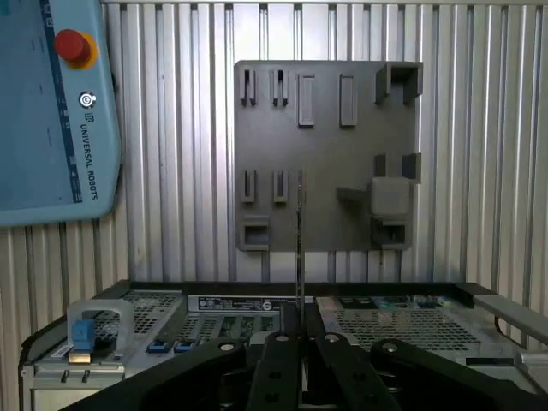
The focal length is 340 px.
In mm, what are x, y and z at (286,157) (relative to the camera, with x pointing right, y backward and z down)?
(15, -385, -60)

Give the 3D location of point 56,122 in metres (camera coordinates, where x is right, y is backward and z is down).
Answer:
(-0.229, -0.353, -0.093)

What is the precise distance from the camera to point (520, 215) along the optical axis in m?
0.40

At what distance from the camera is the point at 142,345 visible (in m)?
0.26

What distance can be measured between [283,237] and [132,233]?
0.582ft

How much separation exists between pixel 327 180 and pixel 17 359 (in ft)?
1.39

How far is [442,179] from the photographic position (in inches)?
15.63

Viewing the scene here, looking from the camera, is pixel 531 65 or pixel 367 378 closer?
pixel 367 378

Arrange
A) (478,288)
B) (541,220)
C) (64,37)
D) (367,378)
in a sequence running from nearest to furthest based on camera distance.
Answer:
1. (367,378)
2. (64,37)
3. (478,288)
4. (541,220)

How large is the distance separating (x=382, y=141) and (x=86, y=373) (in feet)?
1.16

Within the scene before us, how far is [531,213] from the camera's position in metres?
0.40

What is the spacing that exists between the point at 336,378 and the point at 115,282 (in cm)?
37.5

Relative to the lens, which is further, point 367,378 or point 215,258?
point 215,258

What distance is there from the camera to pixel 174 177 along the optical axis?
38.9 centimetres

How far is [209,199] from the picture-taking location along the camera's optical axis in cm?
39.3

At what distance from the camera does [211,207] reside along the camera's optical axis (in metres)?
0.39

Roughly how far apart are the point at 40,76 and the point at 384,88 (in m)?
0.36

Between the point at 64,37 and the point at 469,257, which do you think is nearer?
the point at 64,37

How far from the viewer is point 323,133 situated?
0.38 meters

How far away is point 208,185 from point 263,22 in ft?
0.65

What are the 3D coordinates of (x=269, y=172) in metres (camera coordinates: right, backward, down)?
(-0.005, -0.385, -0.042)

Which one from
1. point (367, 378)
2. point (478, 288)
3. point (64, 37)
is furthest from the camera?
point (478, 288)

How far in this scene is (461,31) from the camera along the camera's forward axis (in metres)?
0.39
